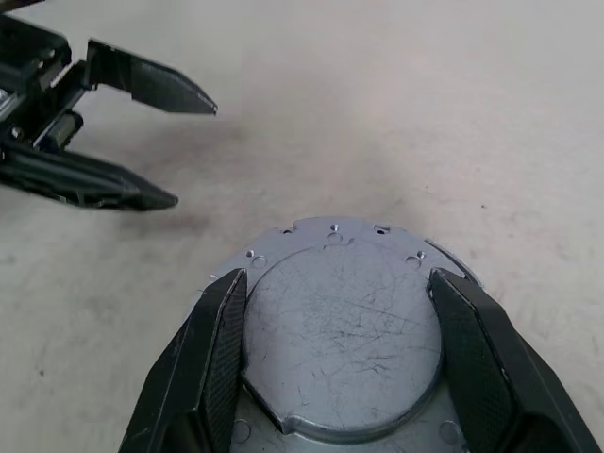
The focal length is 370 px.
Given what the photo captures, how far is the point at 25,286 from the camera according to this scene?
17.2cm

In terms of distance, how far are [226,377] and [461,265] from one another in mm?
75

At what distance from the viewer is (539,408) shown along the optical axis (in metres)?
0.059

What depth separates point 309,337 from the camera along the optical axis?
3.72 inches

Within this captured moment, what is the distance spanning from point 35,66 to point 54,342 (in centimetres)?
12.0

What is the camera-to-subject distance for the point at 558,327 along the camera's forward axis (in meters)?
0.128

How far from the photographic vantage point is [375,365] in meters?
0.089

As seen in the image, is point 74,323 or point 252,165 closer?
point 74,323

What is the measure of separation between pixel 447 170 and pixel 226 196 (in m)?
0.116

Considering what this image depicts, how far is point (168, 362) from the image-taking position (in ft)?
0.227

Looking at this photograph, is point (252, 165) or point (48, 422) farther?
point (252, 165)

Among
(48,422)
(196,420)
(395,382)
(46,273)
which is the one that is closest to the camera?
(196,420)

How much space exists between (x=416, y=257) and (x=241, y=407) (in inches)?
2.58

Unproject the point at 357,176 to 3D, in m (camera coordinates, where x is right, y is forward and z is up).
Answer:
(0.032, 0.197, 0.026)

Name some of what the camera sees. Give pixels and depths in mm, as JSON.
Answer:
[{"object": "lid", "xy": [340, 322], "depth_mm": 97}]

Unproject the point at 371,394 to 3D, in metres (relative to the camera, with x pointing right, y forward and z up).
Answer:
(0.017, 0.084, -0.038)

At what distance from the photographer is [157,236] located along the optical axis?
0.598 feet

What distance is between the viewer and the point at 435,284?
0.100 m
